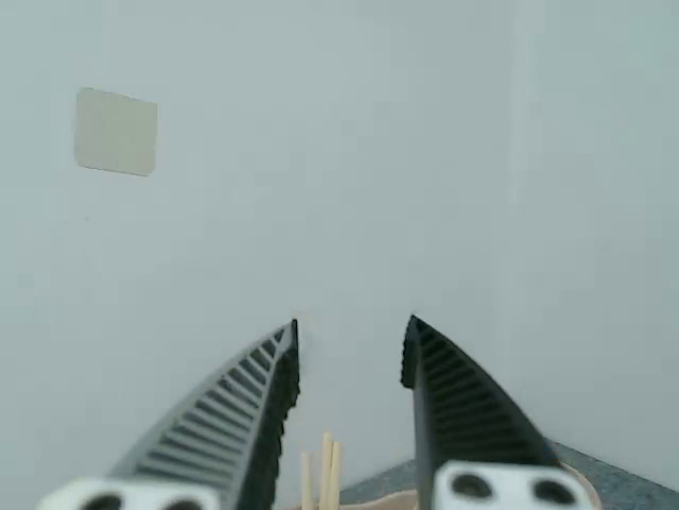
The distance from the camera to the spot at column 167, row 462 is 0.081 m.
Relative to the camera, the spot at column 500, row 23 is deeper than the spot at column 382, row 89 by 0.125 m.
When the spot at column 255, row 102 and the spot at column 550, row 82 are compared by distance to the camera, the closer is the spot at column 255, row 102.
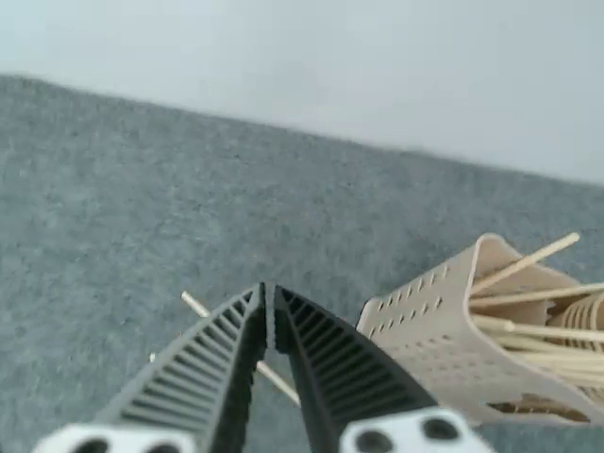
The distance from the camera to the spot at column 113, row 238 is 0.356 m.
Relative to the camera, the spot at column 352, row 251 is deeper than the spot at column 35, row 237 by 0.091 m.
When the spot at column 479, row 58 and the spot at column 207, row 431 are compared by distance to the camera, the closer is the spot at column 207, row 431.
